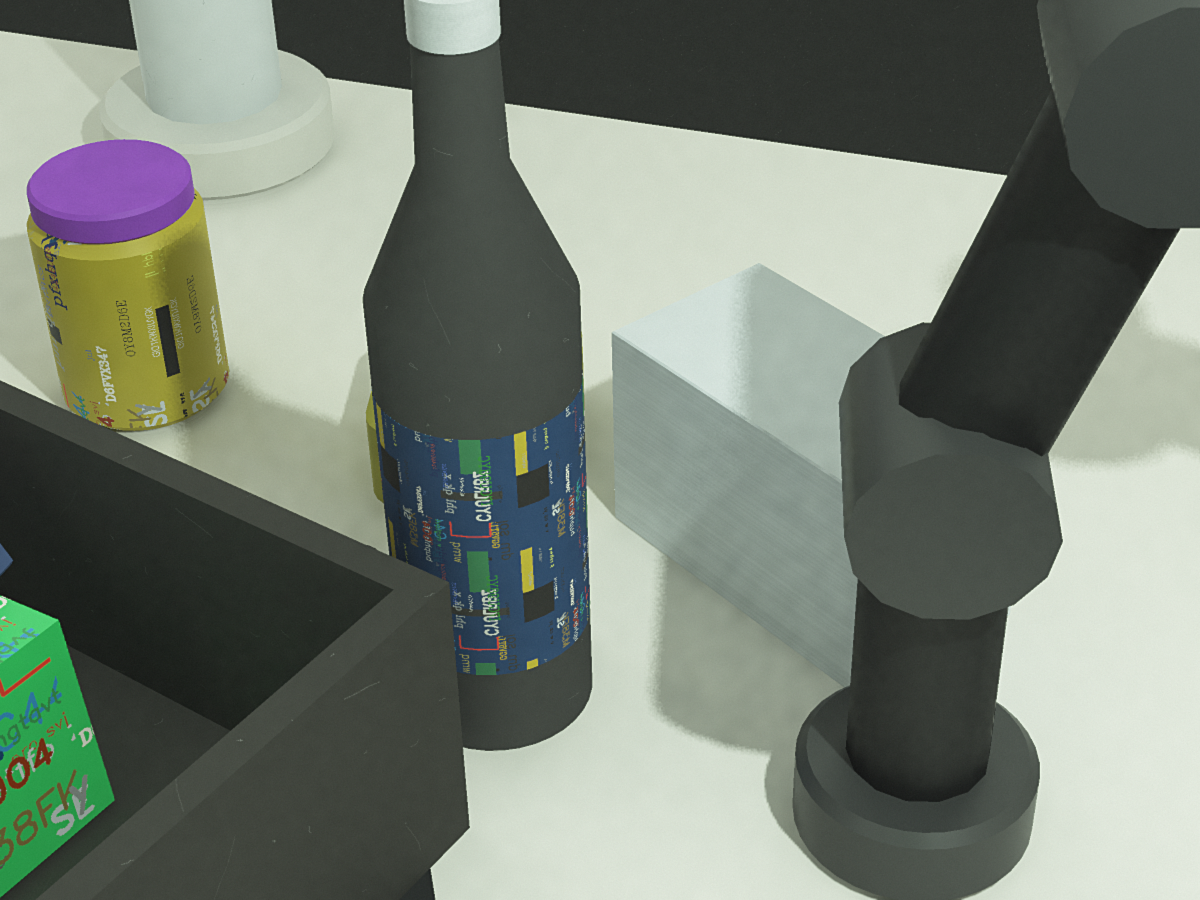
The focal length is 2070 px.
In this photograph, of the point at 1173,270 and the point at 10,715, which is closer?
the point at 10,715

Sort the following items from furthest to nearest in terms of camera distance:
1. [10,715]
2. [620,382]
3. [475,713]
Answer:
[620,382], [475,713], [10,715]

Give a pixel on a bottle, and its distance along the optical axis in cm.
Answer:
(483, 393), 70.2 cm

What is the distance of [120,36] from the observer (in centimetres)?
310.5

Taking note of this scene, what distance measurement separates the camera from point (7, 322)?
1055 millimetres

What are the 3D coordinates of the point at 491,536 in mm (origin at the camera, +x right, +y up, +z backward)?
(-39, -31, -739)

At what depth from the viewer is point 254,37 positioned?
1.136 meters

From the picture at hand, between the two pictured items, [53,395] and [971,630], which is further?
[53,395]

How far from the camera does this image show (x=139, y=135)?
1.140 meters

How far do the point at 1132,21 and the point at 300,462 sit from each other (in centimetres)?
51.2

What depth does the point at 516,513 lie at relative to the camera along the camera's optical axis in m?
0.736

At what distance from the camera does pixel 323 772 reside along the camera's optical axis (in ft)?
2.206

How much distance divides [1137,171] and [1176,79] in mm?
28

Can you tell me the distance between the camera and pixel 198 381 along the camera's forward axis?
0.972 m

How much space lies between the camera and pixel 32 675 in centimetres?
72.6

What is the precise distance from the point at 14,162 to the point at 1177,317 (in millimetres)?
652

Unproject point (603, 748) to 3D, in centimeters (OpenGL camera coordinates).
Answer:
(0.1, -11.6, -80.3)

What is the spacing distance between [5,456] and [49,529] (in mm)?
33
